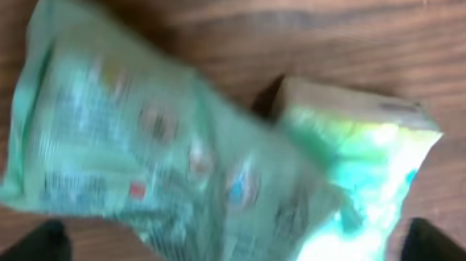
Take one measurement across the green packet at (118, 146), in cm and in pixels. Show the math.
Physical span ≈ 9.5 cm
Edge pixels: (18, 86), (298, 254)
Span in the image = √((298 − 18)² + (254 − 86)²) = 327 px
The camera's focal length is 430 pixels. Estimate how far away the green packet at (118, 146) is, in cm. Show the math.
Depth = focal length × physical span ÷ span in the image = 430 × 9.5 ÷ 327 = 12.5 cm
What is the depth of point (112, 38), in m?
0.131
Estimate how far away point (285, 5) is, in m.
0.150
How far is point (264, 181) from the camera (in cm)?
12.5
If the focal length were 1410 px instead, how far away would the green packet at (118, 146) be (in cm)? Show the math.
Depth = focal length × physical span ÷ span in the image = 1410 × 9.5 ÷ 327 = 41.0 cm
